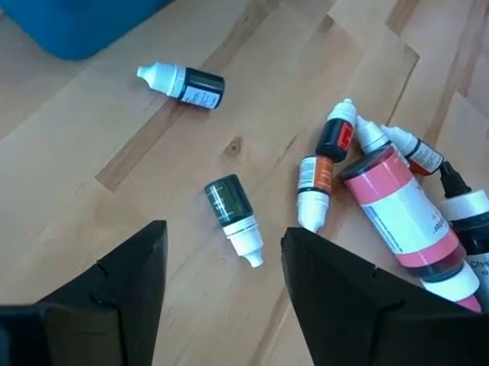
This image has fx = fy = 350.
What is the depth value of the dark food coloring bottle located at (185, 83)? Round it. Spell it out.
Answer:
Seven inches.
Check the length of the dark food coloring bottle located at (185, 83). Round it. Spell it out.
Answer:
Two inches.
